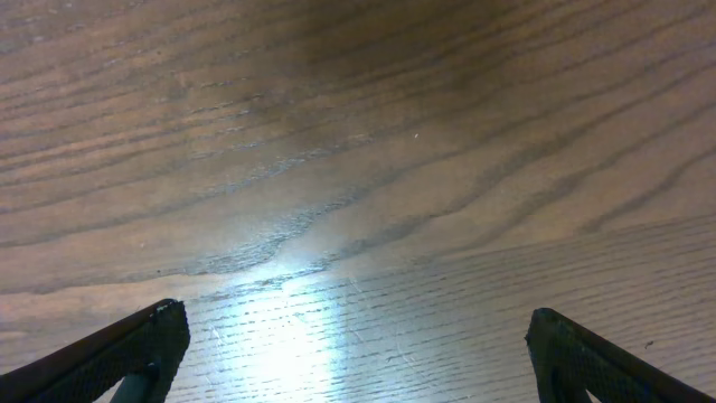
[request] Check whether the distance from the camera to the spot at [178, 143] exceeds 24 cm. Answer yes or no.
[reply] no
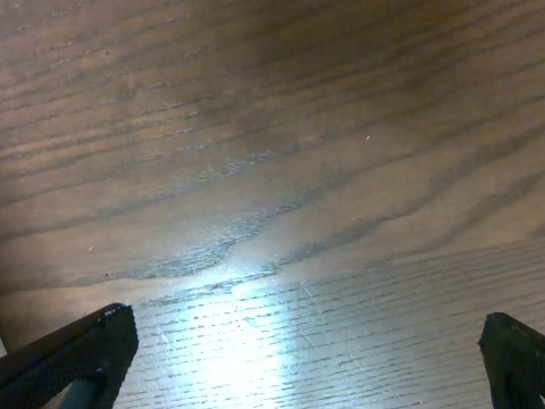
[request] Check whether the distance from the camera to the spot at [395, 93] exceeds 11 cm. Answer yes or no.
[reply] yes
